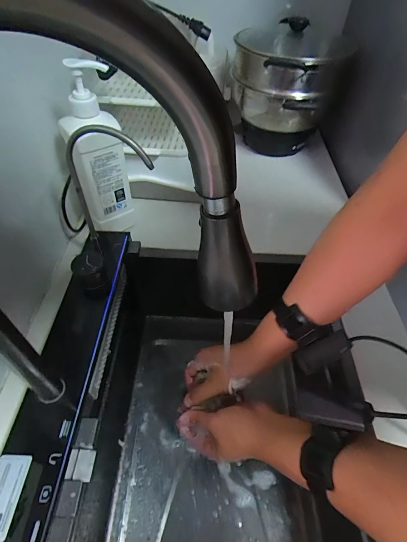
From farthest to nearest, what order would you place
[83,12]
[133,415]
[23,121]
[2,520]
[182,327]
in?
[182,327], [133,415], [23,121], [2,520], [83,12]

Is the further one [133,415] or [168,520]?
[133,415]

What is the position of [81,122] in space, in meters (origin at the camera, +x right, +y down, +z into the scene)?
(-0.188, -0.228, 0.467)

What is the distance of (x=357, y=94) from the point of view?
712mm

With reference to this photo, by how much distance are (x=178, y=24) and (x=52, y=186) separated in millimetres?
379

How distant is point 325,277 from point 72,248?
1.522ft

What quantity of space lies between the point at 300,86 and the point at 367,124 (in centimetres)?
20.1

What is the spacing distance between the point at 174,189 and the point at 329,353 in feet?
1.493

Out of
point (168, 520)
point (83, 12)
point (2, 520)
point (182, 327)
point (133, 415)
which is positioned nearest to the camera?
point (83, 12)

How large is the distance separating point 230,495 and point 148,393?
0.223m

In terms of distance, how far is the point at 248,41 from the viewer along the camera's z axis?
2.464 ft

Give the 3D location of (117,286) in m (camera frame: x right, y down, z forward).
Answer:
(-0.140, 0.025, 0.498)

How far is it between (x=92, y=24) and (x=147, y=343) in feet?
2.044

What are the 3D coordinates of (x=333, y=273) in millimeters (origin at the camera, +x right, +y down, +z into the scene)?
(156, 3, 366)

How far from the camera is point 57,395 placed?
0.372 metres

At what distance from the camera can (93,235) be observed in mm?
529

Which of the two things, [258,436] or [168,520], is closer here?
[258,436]

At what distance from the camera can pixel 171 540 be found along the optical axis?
0.473m

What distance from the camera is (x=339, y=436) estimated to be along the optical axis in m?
0.304

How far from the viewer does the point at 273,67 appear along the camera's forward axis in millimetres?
624

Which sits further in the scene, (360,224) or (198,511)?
(198,511)

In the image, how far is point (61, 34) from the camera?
0.118 m

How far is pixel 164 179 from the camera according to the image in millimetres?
648
